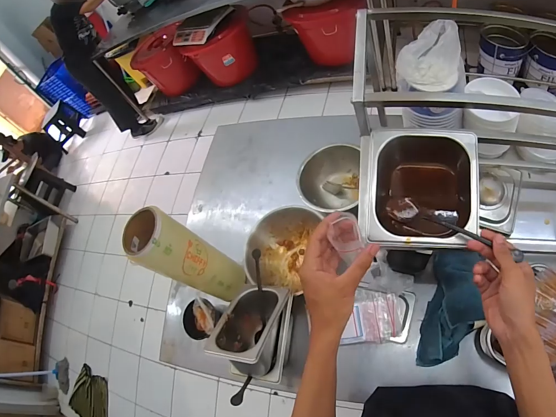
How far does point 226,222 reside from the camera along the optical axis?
0.883 m

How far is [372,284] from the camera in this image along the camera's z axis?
2.091 ft

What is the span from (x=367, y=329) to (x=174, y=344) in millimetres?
494

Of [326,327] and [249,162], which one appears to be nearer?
[326,327]

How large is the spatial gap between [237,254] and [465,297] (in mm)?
520

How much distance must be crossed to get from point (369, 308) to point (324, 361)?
0.268m

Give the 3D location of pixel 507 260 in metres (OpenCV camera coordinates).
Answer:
(0.276, 0.058, 0.341)

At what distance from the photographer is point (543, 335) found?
1.388 feet

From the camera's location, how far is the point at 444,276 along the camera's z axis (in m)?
0.600

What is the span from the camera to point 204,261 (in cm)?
64.6

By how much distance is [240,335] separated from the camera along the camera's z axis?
62.5cm

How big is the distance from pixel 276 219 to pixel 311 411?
45.8 centimetres

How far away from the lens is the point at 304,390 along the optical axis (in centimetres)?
38.5

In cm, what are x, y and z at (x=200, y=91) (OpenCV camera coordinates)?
(-61.8, -87.5, 241.6)

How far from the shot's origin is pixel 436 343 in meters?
0.544

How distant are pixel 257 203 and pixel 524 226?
0.646m

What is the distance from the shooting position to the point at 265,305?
663mm

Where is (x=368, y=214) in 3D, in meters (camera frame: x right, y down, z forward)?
(0.130, 0.009, 0.480)

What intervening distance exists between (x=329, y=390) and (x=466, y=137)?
16.37 inches
